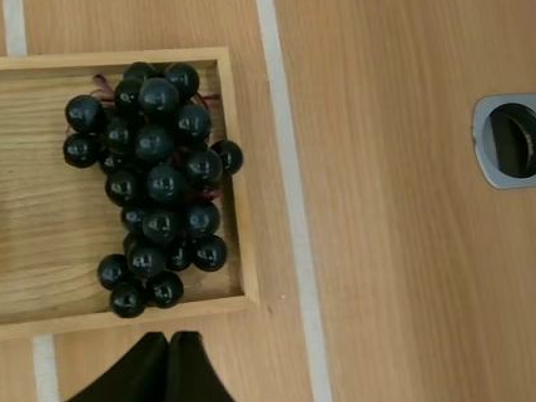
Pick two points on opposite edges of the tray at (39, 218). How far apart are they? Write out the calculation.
True size ≈ 15.9 cm
Edges: (11, 58), (45, 332)
Size in pixels = √((45 − 11)² + (332 − 58)²) = 276 px
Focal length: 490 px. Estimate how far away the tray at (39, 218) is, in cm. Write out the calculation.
Depth = focal length × true size ÷ size in pixels = 490 × 15.9 ÷ 276 = 28.2 cm
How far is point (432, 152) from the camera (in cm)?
33.7
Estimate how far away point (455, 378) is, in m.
0.323
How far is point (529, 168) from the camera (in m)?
0.347
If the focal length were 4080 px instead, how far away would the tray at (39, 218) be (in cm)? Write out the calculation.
Depth = focal length × true size ÷ size in pixels = 4080 × 15.9 ÷ 276 = 235.0 cm
